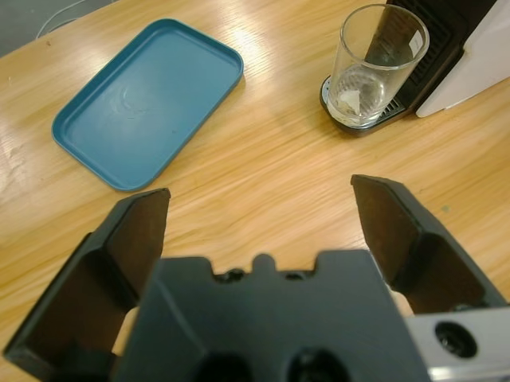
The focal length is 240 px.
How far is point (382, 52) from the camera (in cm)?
24.0
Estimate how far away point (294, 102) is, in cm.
30.7
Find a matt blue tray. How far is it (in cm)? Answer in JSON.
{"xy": [133, 117], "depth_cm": 31.1}
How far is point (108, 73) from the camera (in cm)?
32.6
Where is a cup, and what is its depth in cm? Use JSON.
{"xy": [383, 44], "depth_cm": 23.1}
